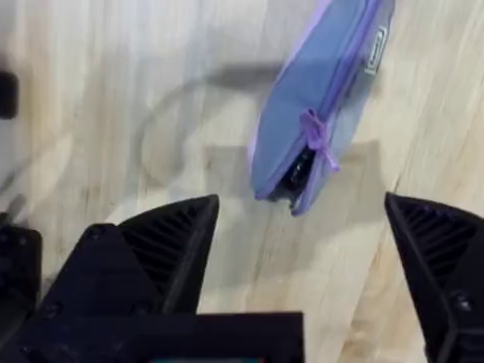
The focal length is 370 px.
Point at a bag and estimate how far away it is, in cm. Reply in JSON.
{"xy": [317, 101], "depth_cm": 29.5}
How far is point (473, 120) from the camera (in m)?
0.402
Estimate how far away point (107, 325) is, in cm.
10.1
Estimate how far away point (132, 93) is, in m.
0.374
